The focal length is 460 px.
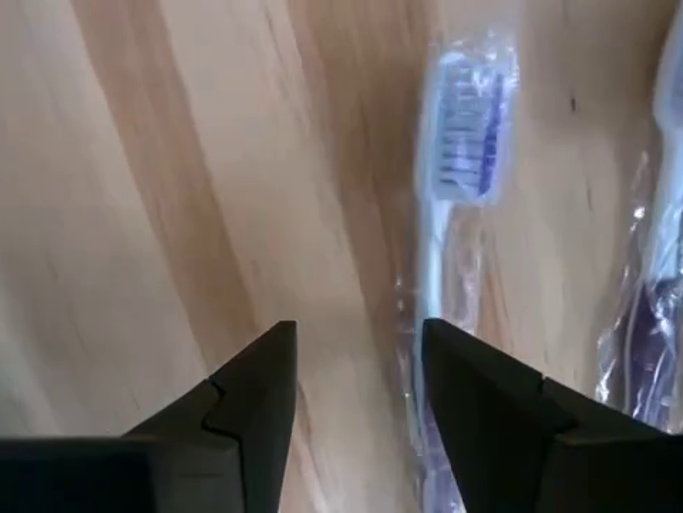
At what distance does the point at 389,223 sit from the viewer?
11.4 centimetres

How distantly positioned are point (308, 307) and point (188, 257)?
0.03m

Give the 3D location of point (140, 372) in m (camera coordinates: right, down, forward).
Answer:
(-0.053, 0.031, 0.120)

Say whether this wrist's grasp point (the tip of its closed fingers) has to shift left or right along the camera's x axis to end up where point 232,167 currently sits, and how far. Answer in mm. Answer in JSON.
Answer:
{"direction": "left", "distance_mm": 32}

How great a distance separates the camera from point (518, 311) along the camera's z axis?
0.12 m

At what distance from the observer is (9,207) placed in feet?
0.35

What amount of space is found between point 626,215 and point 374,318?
68 mm

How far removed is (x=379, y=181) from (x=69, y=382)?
0.10 metres

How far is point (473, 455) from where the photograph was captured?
0.265 ft

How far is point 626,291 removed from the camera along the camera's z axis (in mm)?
124

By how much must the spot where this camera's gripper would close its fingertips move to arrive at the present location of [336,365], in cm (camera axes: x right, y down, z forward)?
(-0.7, 1.0, 1.4)

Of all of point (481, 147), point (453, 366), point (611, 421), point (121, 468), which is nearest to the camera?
point (121, 468)

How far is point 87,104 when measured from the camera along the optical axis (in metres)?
0.10

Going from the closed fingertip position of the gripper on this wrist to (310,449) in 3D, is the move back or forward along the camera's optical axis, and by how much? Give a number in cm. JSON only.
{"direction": "forward", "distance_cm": 2.1}

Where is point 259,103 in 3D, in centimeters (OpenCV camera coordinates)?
(-1.9, -3.5, 10.4)

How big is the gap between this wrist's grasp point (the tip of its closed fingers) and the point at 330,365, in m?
0.02

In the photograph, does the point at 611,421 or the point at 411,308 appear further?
the point at 411,308

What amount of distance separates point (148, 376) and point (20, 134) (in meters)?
0.07

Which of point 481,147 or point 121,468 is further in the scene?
point 481,147

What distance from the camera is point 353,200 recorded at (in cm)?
11.2

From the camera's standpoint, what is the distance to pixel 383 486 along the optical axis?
0.14 meters

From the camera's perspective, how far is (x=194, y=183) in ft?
0.35

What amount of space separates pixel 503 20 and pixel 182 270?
0.09 metres

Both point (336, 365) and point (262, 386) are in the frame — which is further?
point (336, 365)

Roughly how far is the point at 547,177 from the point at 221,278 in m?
0.08

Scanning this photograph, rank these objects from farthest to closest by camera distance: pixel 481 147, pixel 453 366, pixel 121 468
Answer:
pixel 481 147
pixel 453 366
pixel 121 468

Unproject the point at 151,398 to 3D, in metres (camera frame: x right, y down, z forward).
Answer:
(-0.051, 0.038, 0.122)
